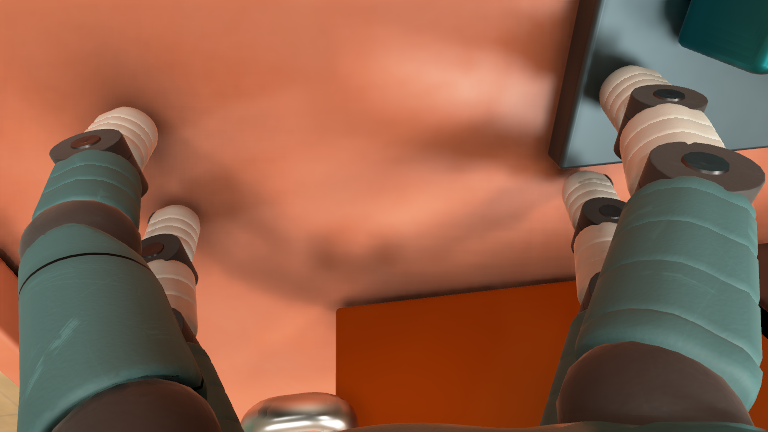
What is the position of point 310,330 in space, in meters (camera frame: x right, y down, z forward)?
(-0.037, 0.057, 0.199)

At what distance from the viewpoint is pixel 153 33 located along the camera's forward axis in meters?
0.114

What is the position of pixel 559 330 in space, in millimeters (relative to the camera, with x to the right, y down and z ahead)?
(72, 47, 165)

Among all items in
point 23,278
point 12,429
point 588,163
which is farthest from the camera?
point 12,429

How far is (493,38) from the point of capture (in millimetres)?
123

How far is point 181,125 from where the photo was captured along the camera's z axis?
0.428 feet

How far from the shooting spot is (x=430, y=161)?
147 millimetres

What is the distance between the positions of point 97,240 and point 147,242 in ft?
0.210

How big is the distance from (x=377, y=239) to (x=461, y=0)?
9.2cm

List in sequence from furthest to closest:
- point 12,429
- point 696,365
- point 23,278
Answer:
point 12,429
point 23,278
point 696,365

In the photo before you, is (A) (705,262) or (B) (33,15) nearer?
(A) (705,262)

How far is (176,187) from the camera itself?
144 mm

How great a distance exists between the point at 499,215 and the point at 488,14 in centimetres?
7.8

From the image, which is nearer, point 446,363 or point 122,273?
point 122,273

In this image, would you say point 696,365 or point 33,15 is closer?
point 696,365

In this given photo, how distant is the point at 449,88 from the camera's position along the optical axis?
0.131 meters

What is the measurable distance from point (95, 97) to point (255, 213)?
6.1 centimetres

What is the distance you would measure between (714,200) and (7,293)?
0.699 ft

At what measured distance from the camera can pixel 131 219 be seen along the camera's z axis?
86 mm

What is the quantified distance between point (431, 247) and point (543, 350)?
6.0cm

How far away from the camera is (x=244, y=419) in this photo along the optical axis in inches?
4.46

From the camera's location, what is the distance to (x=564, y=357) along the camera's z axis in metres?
0.091

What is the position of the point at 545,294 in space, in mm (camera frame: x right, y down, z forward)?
(73, 35, 180)
